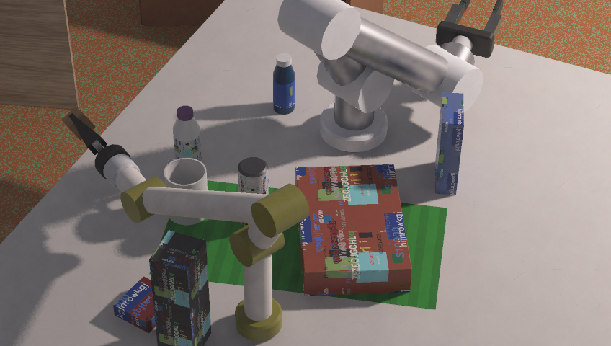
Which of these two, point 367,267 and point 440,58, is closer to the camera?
point 367,267

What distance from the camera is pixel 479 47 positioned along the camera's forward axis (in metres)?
2.58

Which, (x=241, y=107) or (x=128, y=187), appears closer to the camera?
(x=128, y=187)

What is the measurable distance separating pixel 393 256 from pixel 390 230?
0.06 metres

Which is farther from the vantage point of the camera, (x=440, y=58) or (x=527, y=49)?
(x=527, y=49)

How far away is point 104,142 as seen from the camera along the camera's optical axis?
2.31 m

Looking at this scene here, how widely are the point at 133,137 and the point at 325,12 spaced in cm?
52.0

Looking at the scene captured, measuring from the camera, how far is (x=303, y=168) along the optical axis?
2.39 metres

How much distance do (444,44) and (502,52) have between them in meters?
0.27

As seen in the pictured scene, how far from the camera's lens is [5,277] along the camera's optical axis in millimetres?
2254

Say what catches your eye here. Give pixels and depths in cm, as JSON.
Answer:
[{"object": "bottle", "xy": [283, 85], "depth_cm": 255.3}]

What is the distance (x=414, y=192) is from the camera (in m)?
2.43

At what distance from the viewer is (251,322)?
2.13 meters

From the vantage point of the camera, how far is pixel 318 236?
2.26 meters

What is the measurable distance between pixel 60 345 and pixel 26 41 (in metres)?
1.49

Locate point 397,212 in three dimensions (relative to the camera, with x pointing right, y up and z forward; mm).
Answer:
(163, -70, 2305)

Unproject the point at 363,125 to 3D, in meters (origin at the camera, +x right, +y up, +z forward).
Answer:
(0.112, 0.092, 2.507)

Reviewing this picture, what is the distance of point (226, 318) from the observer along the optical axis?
2187 mm
